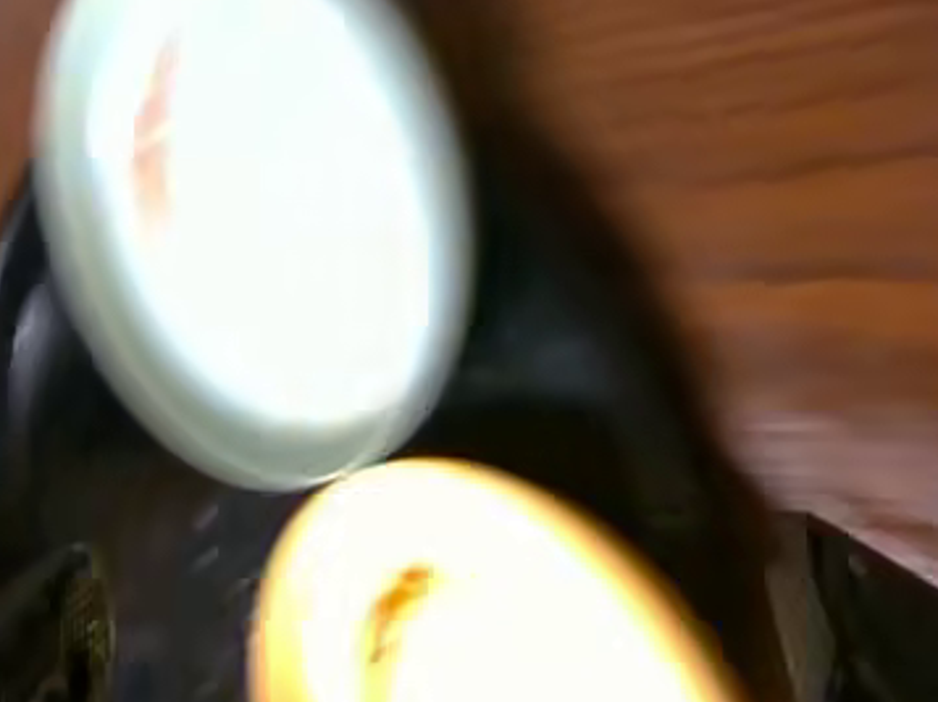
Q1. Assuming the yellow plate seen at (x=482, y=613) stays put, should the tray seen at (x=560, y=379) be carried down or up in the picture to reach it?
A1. down

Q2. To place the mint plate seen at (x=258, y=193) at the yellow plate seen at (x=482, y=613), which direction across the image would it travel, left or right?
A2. right

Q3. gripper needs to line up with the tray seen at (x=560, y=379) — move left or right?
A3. right

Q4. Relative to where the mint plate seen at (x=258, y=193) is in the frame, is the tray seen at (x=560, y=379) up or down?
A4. down

